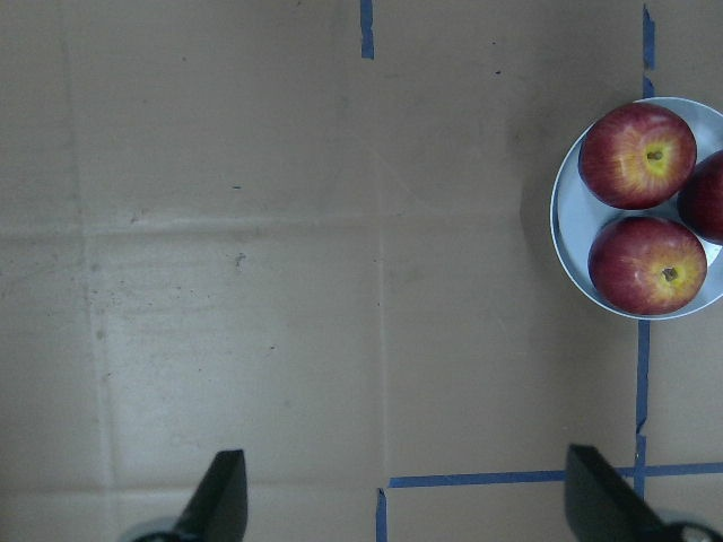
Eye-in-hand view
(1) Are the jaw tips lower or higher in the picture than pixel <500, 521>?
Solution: Higher
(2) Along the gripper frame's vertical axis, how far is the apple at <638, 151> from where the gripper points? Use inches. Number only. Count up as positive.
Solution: 4.7
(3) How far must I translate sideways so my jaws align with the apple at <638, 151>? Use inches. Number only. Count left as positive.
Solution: -7.0
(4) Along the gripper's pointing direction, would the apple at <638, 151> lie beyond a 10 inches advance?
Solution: No
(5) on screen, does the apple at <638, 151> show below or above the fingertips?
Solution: Above
